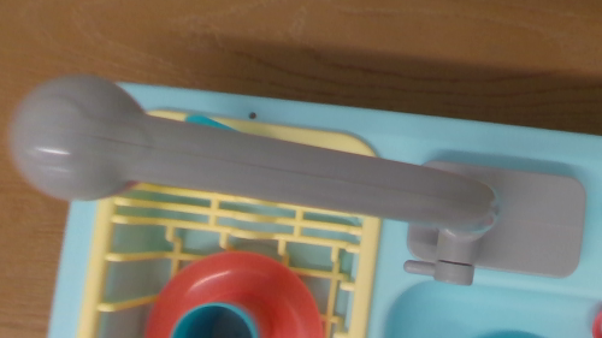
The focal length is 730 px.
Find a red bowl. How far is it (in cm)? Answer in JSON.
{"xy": [249, 282], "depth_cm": 41.5}
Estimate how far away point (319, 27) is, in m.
0.479
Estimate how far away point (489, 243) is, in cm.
35.1
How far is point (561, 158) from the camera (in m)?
0.369
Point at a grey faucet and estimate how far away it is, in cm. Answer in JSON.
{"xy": [84, 141], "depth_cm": 17.9}
